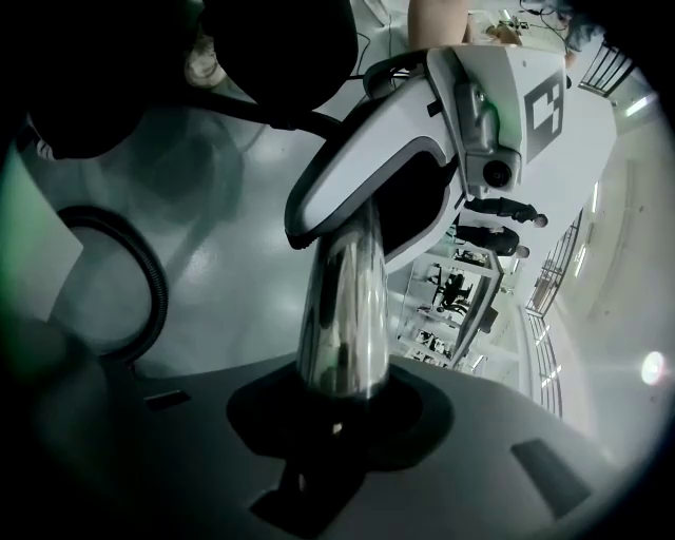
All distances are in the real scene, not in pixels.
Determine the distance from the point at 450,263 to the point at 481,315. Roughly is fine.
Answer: 2 feet
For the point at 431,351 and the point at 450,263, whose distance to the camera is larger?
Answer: the point at 431,351
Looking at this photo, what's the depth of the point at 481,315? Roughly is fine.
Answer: 4 feet
